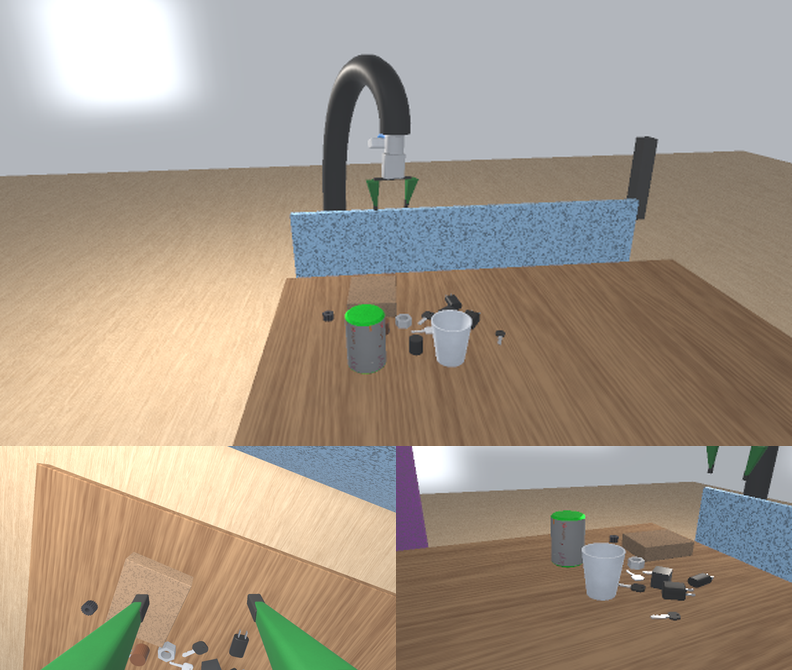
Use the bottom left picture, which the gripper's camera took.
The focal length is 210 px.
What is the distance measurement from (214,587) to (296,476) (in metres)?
0.753

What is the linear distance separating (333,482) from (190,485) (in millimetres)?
561

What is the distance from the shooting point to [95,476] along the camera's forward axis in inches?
36.78

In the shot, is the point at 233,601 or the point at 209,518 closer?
the point at 233,601

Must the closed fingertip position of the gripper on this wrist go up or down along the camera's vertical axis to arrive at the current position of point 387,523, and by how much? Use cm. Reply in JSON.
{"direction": "up", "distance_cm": 18.1}

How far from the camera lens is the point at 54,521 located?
1.131ft

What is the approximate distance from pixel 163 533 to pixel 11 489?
1086 mm

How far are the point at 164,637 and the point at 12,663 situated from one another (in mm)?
1655

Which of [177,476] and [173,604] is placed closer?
[173,604]

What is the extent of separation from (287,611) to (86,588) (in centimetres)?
37.0

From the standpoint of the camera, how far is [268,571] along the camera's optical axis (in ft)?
1.141

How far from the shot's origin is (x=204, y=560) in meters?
0.349

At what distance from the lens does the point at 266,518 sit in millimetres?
942

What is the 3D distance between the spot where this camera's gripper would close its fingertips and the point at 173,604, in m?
0.192

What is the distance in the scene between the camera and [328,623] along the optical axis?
0.374 meters

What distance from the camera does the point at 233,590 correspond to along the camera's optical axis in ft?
1.196

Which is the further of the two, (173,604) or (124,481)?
(124,481)

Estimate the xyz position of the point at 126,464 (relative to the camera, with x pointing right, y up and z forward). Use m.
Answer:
(-0.312, 0.410, 0.907)

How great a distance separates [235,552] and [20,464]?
1.132 m

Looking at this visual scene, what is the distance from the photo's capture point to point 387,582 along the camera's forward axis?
3.297ft

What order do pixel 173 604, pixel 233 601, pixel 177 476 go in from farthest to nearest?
pixel 177 476
pixel 233 601
pixel 173 604

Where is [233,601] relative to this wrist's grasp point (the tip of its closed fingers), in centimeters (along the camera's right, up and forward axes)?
(6.3, -4.6, 21.3)

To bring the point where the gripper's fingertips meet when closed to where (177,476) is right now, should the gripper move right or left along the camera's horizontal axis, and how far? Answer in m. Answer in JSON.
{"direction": "left", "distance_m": 0.089}

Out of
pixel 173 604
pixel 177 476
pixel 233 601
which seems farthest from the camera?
pixel 177 476

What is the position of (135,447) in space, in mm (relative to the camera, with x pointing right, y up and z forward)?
(-268, 469, 882)

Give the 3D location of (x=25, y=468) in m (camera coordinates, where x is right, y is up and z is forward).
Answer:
(-0.787, 0.408, 0.943)

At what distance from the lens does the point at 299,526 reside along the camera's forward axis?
94.4 centimetres
